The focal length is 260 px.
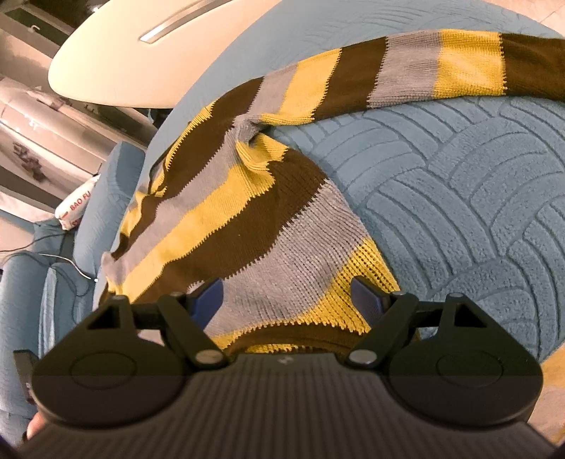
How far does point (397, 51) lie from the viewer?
0.20m

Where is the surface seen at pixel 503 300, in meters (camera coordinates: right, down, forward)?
(0.114, 0.040, 0.099)

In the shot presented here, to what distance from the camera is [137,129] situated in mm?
1501

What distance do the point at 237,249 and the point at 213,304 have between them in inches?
4.48

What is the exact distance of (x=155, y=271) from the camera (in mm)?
326

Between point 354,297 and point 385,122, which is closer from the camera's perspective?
point 354,297

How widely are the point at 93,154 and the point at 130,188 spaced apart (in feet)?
2.99

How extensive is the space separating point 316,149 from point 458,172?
0.13 meters

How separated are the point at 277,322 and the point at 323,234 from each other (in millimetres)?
69

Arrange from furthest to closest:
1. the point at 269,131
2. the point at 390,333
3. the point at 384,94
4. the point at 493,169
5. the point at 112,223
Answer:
1. the point at 112,223
2. the point at 269,131
3. the point at 384,94
4. the point at 493,169
5. the point at 390,333

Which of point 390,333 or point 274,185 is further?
point 274,185

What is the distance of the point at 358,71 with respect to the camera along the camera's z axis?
22.5 centimetres

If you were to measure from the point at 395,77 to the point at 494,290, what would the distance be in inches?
7.37

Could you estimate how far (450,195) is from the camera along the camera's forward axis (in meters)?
0.14

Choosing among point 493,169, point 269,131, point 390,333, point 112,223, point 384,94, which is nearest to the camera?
point 390,333

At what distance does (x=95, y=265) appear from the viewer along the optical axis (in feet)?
2.81

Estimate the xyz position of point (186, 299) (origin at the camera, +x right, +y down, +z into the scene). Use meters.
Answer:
(-0.041, 0.031, 0.098)

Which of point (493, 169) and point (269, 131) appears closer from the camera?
point (493, 169)

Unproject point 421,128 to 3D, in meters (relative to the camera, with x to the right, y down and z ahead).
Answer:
(0.103, -0.072, 0.172)

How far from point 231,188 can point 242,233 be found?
0.204 ft

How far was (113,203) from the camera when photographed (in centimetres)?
68.7

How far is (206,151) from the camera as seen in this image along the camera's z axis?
0.32 meters

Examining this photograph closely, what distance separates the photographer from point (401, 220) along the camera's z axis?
0.527 feet
